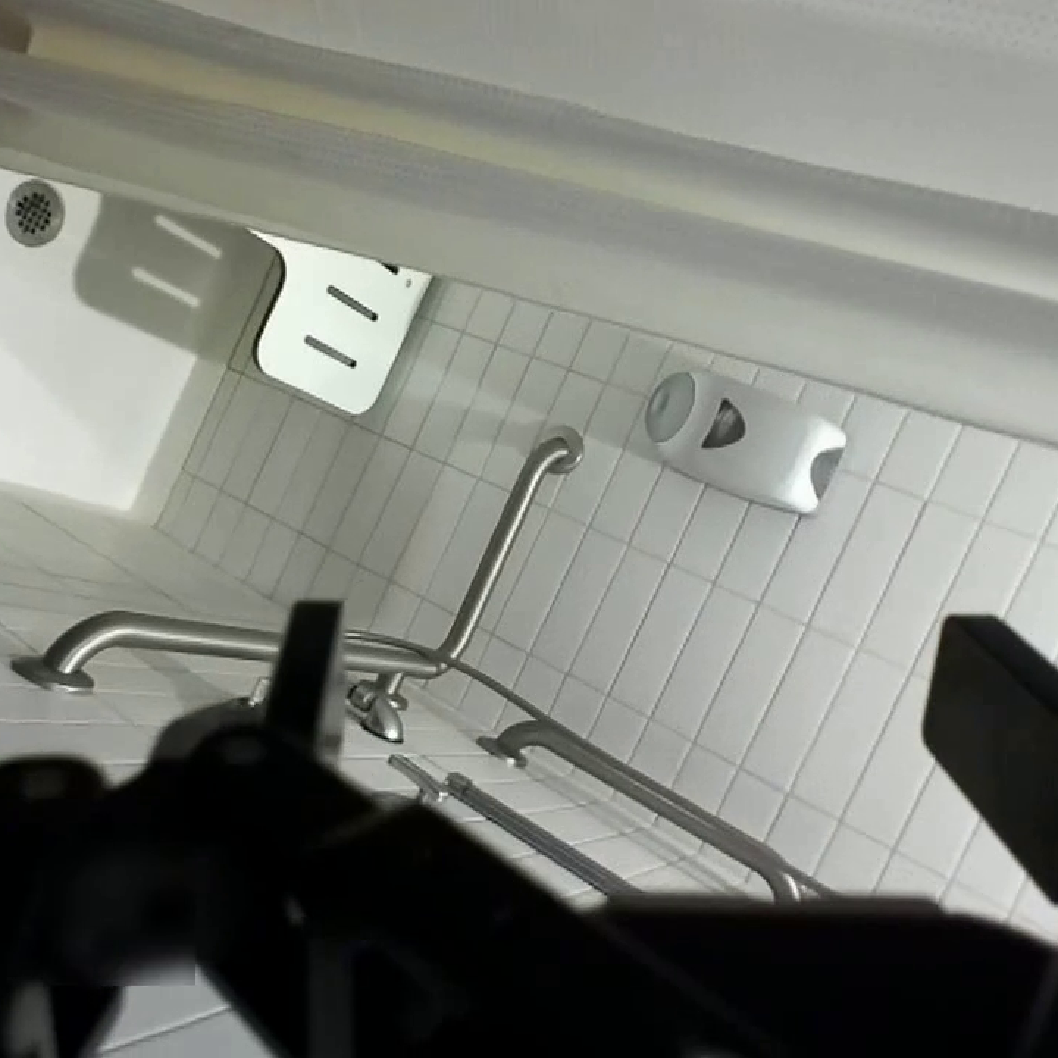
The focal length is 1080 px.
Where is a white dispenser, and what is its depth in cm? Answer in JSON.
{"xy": [751, 443], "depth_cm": 144.0}
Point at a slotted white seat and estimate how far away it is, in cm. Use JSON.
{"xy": [341, 324], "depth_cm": 170.9}
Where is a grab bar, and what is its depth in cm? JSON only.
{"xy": [648, 791], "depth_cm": 136.7}
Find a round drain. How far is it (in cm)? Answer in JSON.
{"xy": [34, 213], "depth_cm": 172.7}
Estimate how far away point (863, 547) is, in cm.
140.0
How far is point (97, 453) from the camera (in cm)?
196.8
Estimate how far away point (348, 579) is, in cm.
181.6
